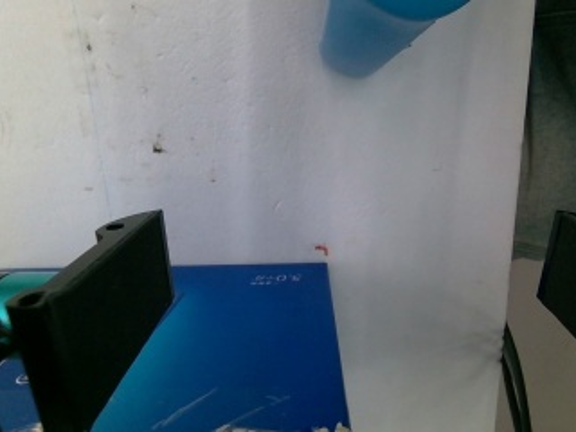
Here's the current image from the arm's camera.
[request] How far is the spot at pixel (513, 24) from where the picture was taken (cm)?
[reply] 24.6 centimeters
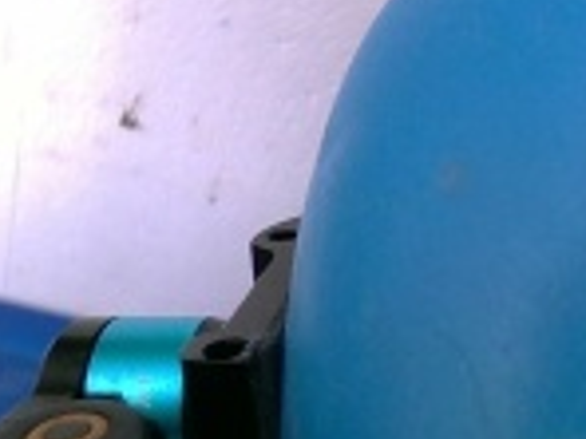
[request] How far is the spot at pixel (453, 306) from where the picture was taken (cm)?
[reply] 6.9 centimeters
